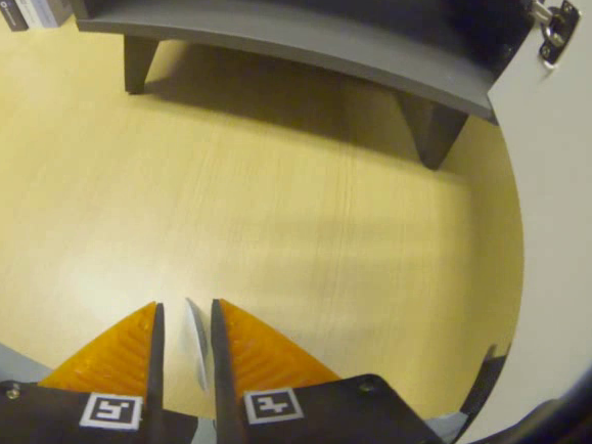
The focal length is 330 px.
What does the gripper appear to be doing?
Holding a thin, pale object
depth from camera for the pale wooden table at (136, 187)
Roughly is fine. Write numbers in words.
eleven inches
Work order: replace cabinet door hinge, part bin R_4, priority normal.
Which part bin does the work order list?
R_4
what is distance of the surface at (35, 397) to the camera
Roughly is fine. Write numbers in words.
two inches
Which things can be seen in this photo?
A pale wooden surface, a dark grey piece of furniture with short legs, a white panel with a metal hinge, and a gripper with orange fingers holding a thin pale object.
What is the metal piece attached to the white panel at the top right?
It looks like a metal hinge.
